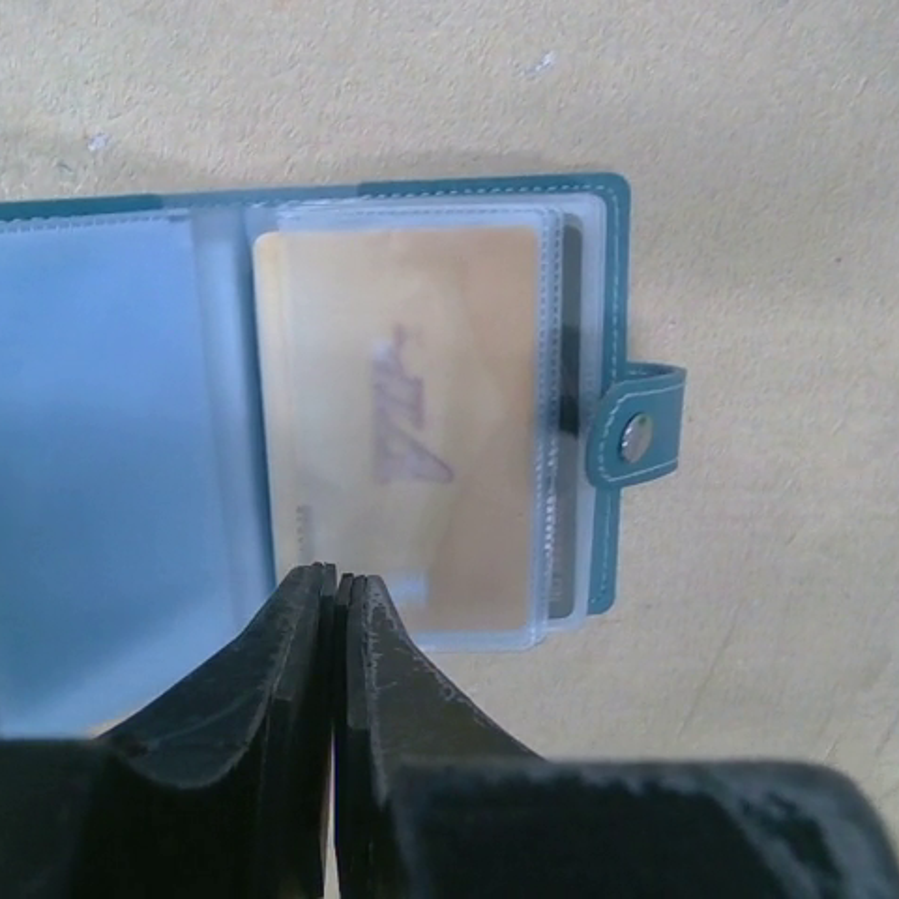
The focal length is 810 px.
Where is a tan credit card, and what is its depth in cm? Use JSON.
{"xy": [399, 360], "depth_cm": 16.1}
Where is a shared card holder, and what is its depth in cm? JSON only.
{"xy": [178, 394], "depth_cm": 15.6}
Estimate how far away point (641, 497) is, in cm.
20.1
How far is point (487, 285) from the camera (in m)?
0.155
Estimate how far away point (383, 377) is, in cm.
16.2
